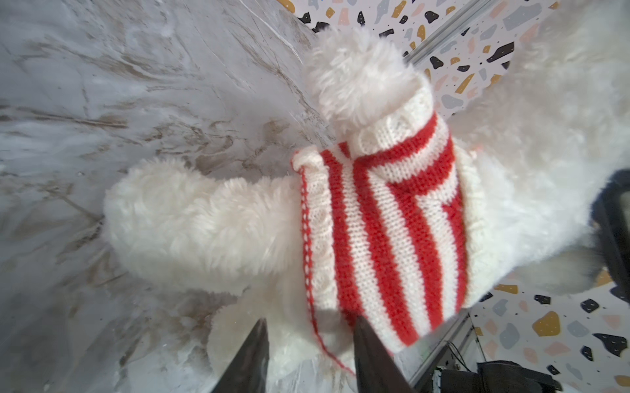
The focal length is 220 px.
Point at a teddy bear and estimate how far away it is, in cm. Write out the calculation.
Pixel: (408, 215)
Edge pixels: (356, 29), (395, 352)
Apparent size = √((395 − 356)² + (352 − 29)²) = 325 px
Real size ≈ 13.1 cm
Distance from the camera = focal length × real size ÷ apparent size = 220 × 13.1 ÷ 325 = 8.9 cm
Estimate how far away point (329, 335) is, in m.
0.092
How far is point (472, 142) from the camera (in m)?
0.110
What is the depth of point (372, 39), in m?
0.086
